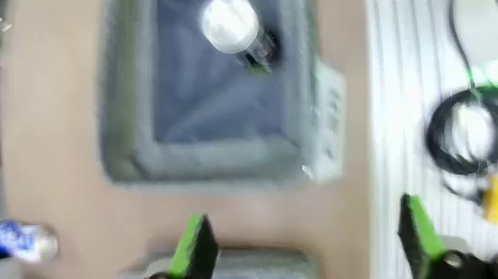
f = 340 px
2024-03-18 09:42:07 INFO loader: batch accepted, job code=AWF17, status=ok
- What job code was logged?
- The logged job code is AWF17.
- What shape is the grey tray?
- Rectangular with rounded corners
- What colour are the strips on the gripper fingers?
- The strips on the gripper fingers are bright green.
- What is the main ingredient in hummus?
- Chickpeas
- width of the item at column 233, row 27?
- approx. 1.6 inches
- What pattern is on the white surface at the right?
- It has parallel lines or ridges running along it.
